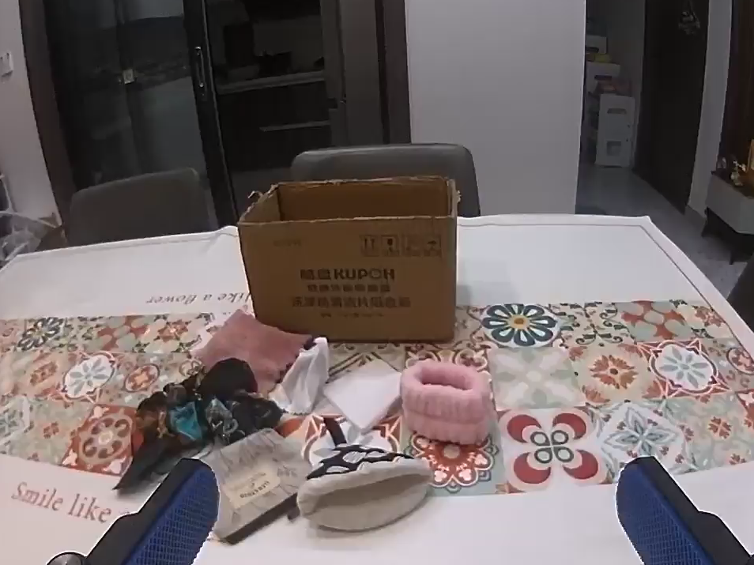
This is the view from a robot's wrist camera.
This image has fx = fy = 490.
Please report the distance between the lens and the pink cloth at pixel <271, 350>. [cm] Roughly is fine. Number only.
52
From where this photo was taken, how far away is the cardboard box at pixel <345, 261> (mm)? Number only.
501
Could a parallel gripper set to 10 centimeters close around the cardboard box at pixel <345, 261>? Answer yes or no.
no
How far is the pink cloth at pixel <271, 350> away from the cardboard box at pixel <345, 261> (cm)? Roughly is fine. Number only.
13
